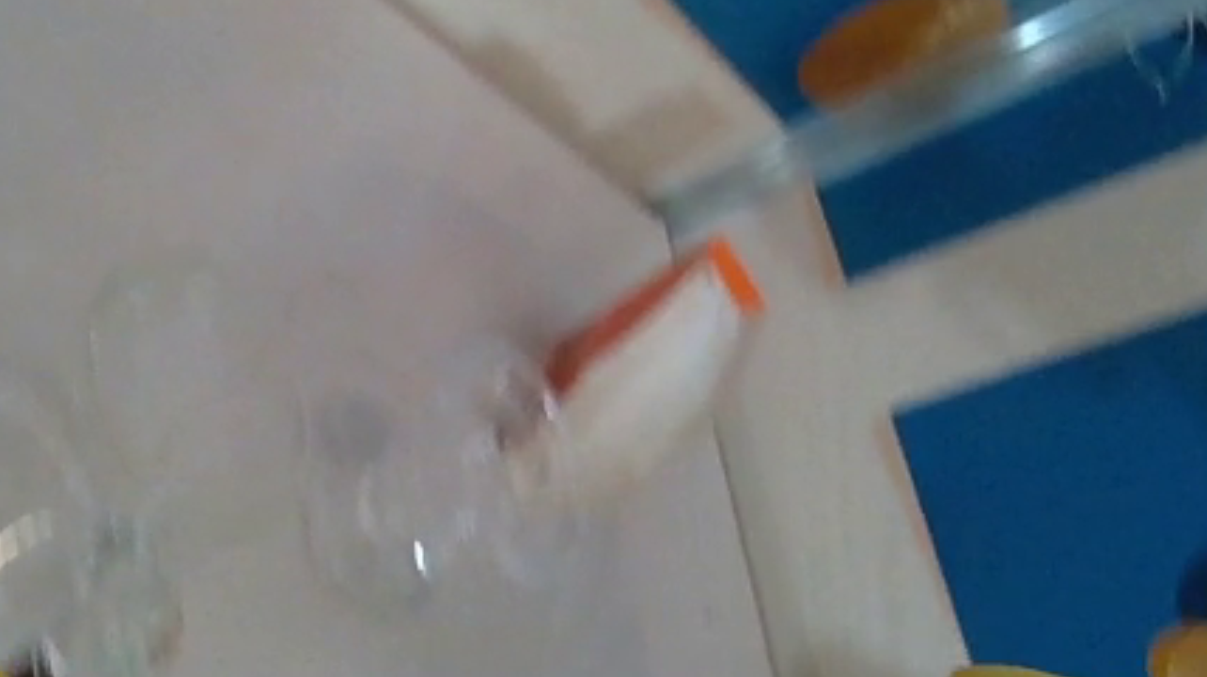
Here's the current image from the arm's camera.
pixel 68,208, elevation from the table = 0.0 inches
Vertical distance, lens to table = 12.1 inches
